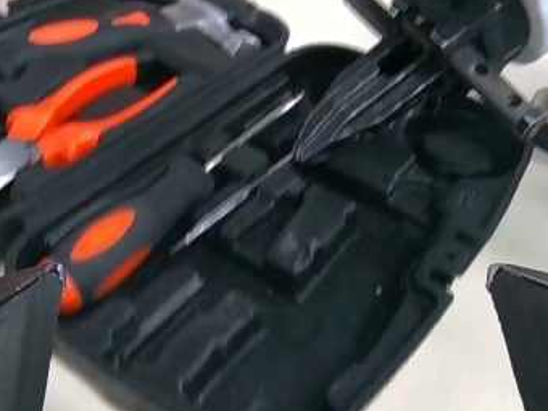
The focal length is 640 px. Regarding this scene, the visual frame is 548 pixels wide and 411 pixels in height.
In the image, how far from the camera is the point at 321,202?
0.28 m

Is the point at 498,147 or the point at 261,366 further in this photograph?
the point at 498,147

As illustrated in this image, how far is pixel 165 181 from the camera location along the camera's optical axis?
275mm

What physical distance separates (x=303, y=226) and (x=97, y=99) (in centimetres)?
13.2

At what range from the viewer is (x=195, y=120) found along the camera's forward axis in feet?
1.01

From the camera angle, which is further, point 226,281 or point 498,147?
point 498,147

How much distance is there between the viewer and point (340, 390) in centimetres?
21.2

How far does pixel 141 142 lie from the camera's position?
290mm

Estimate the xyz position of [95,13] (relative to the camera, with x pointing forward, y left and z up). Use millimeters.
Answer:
(381, 105, 113)

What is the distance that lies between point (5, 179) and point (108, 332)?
3.55 inches

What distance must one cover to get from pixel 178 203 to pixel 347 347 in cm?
9.1

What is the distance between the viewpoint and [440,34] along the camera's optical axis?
0.29 m

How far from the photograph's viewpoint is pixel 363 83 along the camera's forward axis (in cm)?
31.1

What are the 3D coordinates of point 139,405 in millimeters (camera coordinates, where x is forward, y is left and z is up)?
(207, 44, -66)

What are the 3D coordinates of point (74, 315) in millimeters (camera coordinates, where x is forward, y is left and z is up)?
(232, 74, -41)

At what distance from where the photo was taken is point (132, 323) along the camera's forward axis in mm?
230

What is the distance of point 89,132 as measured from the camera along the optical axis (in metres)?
0.29

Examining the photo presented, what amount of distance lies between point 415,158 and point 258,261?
101 mm

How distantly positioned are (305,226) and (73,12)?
20.9 centimetres

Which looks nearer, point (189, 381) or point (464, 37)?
point (189, 381)

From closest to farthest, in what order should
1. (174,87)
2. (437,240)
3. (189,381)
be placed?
(189,381) → (437,240) → (174,87)

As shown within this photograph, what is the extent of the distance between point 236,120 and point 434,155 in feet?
0.32

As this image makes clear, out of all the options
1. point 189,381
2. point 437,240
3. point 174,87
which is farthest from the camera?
point 174,87
